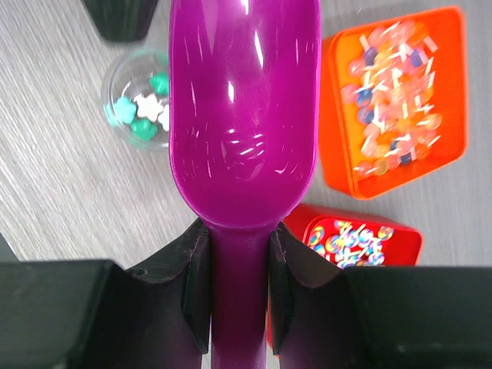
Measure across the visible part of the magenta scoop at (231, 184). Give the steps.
True size ~ 5.2 cm
Endpoints: (176, 184), (309, 184)
Size in pixels = 309 - 176 = 133 px
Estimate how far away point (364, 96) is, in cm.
37.3
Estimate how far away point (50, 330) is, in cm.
3.0
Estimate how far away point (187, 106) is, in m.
0.12
